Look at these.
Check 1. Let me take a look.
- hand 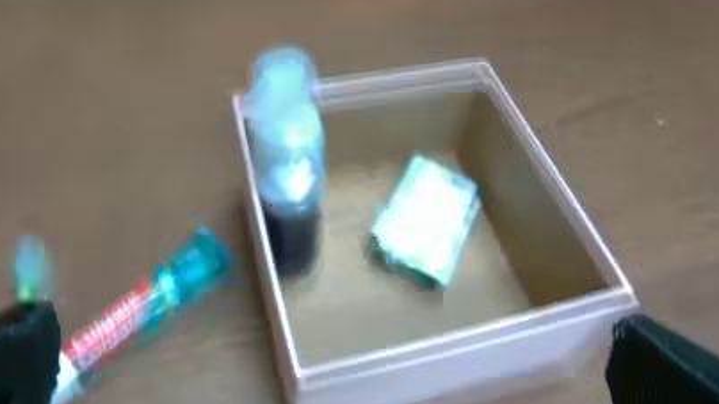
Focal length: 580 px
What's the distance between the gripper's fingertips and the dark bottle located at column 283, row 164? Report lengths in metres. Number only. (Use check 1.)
0.24

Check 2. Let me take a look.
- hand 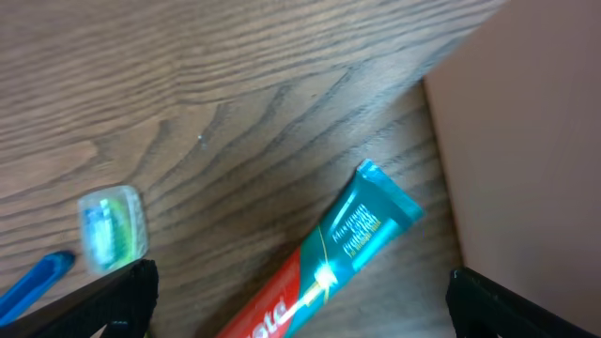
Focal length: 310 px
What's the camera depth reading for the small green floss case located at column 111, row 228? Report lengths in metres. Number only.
0.14

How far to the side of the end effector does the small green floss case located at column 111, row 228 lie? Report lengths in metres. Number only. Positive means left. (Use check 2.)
0.08

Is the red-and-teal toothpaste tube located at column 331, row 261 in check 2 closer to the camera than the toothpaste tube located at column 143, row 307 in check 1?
yes

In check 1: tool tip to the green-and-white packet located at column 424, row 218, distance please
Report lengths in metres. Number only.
0.33

